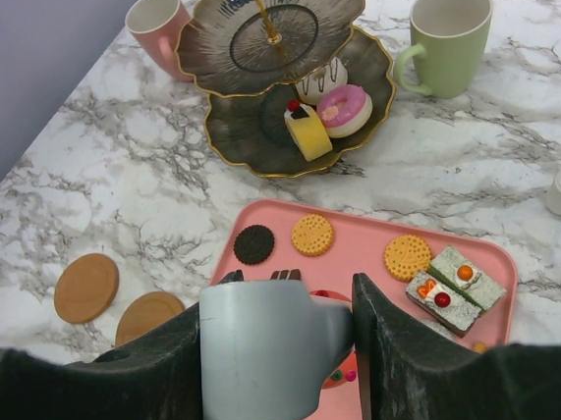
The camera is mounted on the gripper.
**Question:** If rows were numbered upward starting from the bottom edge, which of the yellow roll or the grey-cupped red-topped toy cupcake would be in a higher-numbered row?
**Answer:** the yellow roll

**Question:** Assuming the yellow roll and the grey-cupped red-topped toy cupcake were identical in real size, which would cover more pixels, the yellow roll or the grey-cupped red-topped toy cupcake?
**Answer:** the grey-cupped red-topped toy cupcake

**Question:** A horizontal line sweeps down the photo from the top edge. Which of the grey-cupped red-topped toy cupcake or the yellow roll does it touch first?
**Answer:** the yellow roll

